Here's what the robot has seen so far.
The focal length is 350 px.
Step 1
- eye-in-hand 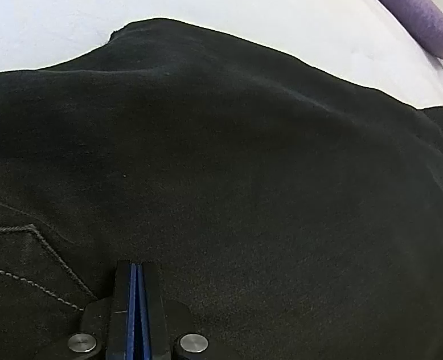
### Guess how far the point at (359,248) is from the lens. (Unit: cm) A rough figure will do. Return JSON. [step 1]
{"estimate_cm": 20}

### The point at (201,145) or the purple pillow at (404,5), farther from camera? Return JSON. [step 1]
{"estimate": "purple pillow at (404,5)"}

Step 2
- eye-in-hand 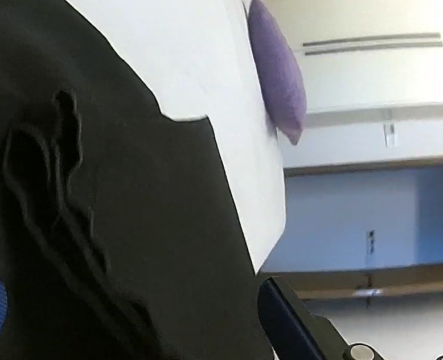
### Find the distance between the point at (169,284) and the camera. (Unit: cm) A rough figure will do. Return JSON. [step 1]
{"estimate_cm": 13}

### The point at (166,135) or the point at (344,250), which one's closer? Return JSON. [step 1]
{"estimate": "point at (166,135)"}

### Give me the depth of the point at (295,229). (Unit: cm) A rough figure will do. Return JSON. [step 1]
{"estimate_cm": 18}

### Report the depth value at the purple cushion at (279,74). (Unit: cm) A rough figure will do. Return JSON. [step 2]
{"estimate_cm": 106}

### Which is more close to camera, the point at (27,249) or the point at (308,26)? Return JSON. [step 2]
{"estimate": "point at (27,249)"}

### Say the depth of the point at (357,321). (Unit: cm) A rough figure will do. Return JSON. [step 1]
{"estimate_cm": 17}

